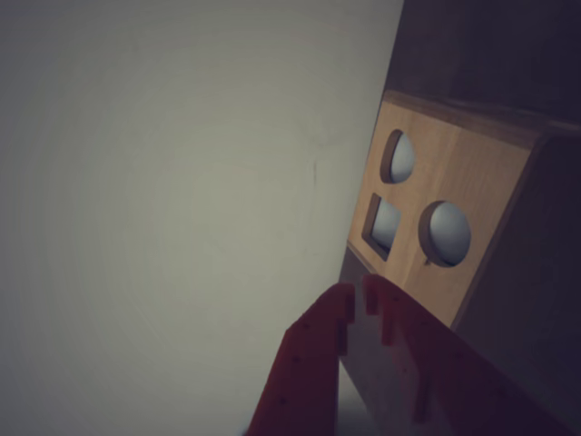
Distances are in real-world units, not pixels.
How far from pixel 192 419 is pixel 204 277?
7.1 cm

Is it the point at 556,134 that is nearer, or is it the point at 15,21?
the point at 556,134

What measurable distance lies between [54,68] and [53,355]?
0.137m

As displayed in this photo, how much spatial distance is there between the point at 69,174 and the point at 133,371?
0.317 feet

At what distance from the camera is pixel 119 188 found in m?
0.353

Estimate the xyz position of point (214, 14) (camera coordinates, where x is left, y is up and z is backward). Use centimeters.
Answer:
(2.9, 8.2, -32.9)

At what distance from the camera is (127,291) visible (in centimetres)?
36.0

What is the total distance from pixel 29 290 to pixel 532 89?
245mm

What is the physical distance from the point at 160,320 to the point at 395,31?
0.543ft

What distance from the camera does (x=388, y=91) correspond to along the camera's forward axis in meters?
0.307

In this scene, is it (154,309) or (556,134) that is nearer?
(556,134)

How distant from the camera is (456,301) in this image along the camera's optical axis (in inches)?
10.75

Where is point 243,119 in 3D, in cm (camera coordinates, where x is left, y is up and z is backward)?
(1.7, 3.8, -33.2)

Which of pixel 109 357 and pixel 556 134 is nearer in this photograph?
pixel 556 134

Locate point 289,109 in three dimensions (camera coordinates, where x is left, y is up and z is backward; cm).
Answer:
(-0.2, 4.2, -32.5)

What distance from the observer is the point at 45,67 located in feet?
1.160

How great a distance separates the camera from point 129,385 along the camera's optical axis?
0.369 metres

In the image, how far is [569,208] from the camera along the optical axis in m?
0.257

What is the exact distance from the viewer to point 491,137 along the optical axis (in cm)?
27.9

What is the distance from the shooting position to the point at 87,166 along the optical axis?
356 millimetres

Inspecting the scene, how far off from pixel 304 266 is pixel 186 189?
0.205 ft
